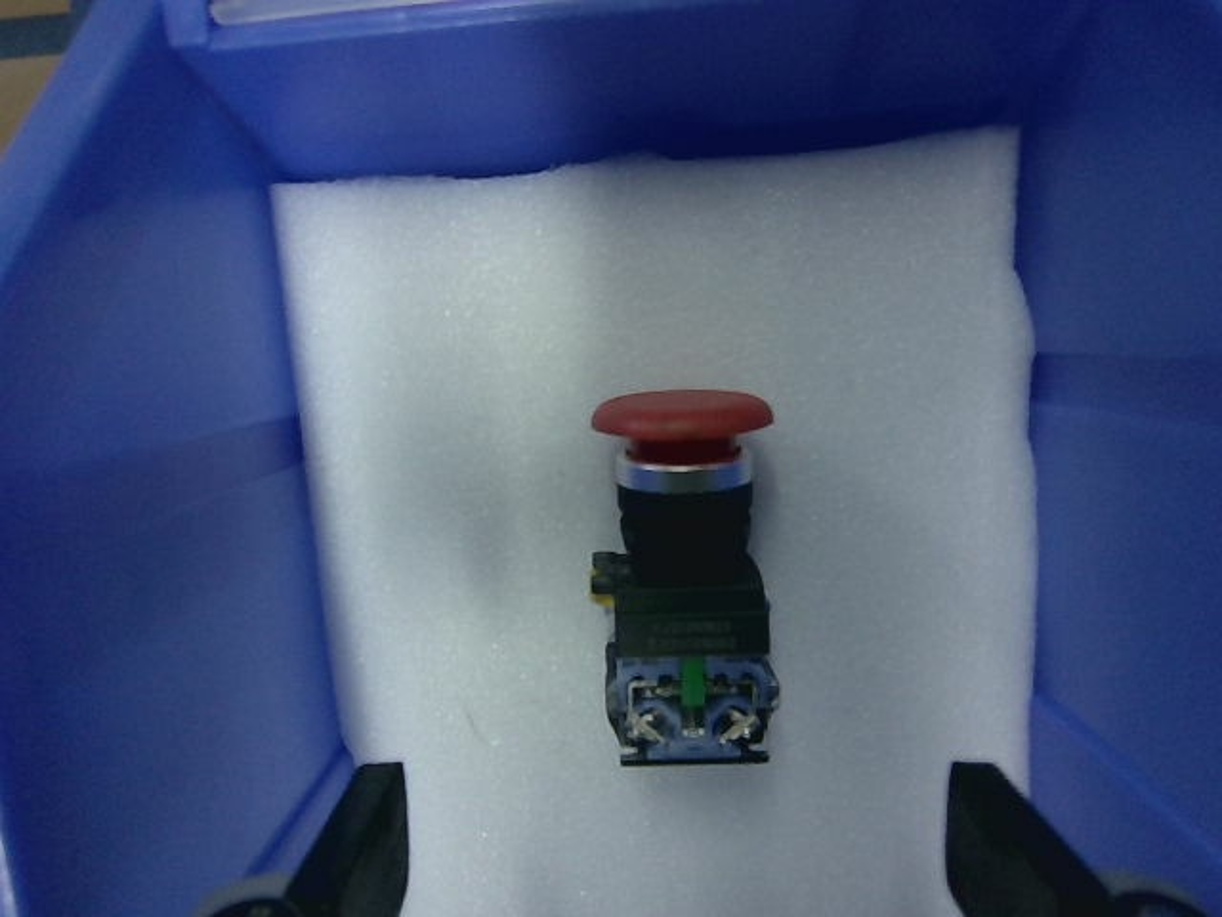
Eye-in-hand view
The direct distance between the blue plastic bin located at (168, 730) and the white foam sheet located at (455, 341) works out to 102 millimeters.
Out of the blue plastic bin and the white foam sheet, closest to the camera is the blue plastic bin.
